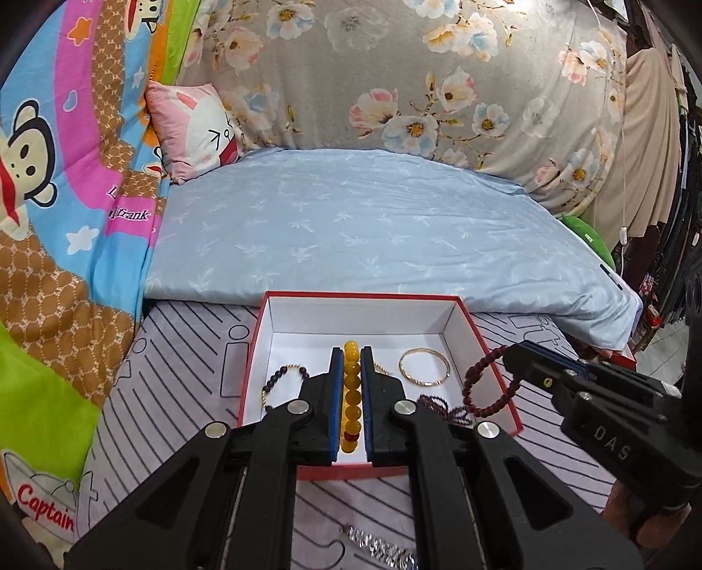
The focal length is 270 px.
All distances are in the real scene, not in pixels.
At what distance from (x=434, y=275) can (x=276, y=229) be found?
0.271 metres

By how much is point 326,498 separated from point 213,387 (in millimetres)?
158

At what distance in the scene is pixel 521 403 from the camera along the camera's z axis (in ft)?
0.837

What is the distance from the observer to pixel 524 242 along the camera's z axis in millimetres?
576

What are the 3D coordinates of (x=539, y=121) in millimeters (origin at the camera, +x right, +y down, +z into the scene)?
(782, -680, 761)

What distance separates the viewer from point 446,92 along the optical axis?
0.771 metres

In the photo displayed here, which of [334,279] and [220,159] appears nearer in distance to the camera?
[334,279]

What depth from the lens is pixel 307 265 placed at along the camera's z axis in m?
0.379

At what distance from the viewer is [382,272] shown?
0.385 meters

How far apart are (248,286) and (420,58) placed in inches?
37.40

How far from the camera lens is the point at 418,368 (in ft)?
0.971

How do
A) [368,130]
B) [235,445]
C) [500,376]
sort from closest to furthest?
[235,445]
[500,376]
[368,130]

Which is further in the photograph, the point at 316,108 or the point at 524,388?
the point at 316,108

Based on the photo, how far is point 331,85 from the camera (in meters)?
0.765

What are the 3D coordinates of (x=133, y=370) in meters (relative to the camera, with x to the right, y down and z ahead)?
(-0.259, 0.102, 0.230)

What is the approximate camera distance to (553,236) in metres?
0.687

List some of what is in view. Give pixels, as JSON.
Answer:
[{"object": "red box", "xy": [500, 373]}, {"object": "yellow bead bracelet", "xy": [351, 397]}]

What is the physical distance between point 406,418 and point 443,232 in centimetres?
50.6
